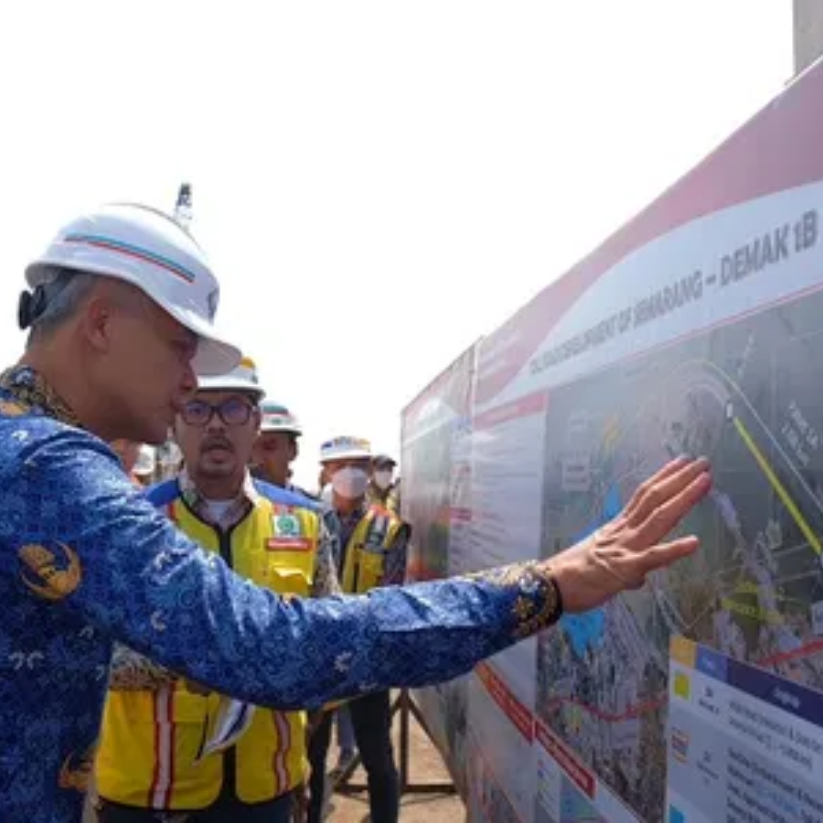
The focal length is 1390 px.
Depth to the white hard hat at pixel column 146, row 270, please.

Approx. 5.4 feet

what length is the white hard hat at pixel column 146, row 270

Approx. 0.9 feet

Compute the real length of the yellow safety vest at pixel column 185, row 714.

Approx. 2.1 feet

